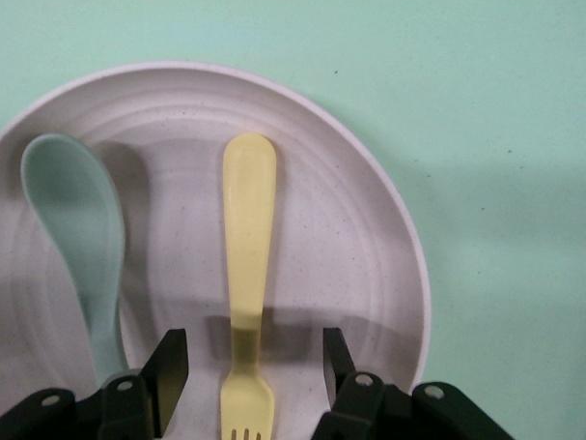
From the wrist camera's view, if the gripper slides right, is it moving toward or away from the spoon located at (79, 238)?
Away from
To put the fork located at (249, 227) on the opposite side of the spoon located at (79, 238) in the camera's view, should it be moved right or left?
Left
